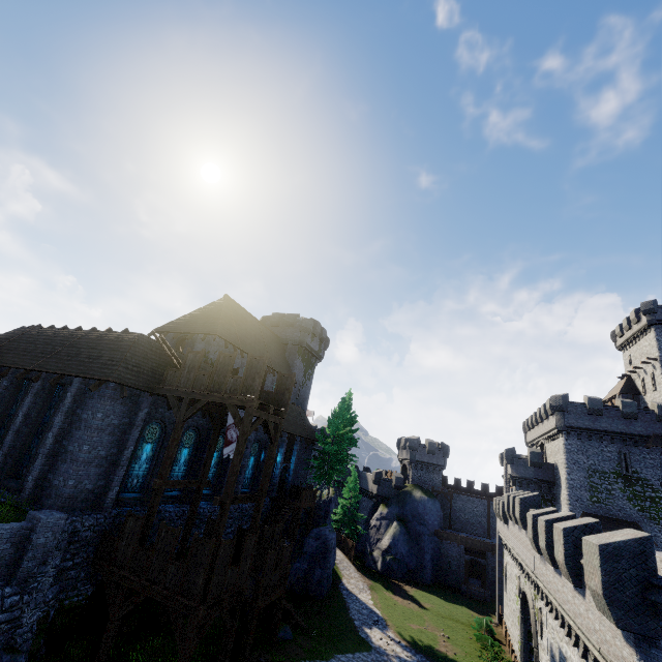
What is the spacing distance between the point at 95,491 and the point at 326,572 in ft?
80.2

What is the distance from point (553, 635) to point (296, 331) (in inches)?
1327

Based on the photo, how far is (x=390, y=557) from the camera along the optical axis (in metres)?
41.8

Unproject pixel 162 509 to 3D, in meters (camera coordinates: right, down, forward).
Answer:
(-9.77, 10.37, 19.23)

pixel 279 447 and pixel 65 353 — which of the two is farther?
pixel 279 447

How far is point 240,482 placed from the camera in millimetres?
25750

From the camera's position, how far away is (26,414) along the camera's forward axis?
1717 cm

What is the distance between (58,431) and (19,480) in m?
3.43

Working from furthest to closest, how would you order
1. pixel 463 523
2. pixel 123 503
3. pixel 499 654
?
pixel 463 523 → pixel 499 654 → pixel 123 503

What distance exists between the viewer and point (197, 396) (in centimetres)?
1670

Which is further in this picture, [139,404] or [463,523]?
[463,523]

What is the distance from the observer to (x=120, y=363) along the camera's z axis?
1691 centimetres

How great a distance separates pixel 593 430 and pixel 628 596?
35199 millimetres

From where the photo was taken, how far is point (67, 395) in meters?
16.5

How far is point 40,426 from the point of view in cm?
1695

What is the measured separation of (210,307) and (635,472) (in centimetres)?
4595

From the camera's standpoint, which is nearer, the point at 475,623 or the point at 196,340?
the point at 196,340

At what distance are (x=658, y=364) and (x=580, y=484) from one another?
20.3m

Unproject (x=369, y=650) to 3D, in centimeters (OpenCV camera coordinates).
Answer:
(280, 2306, 2392)

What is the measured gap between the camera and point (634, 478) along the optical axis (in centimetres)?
3388

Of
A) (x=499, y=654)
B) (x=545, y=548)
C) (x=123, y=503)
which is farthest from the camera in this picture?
(x=499, y=654)

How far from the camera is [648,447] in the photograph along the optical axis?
33.4 metres

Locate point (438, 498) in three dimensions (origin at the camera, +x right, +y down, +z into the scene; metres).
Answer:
(16.29, 25.42, 50.38)
